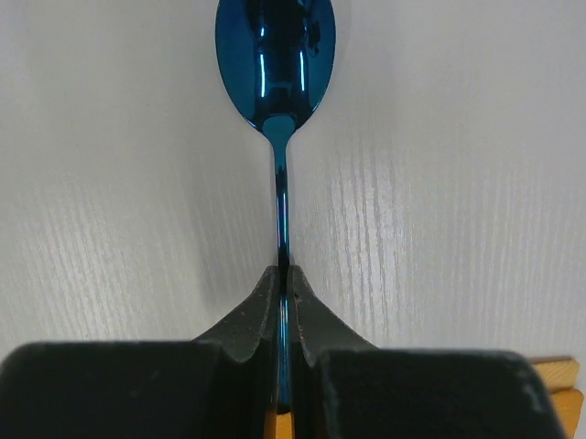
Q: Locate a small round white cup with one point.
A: not in frame
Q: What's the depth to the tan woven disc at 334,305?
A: tan woven disc not visible
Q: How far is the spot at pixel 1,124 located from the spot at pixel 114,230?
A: about 54 millimetres
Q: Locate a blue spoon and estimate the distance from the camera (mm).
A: 276,55, 124 millimetres
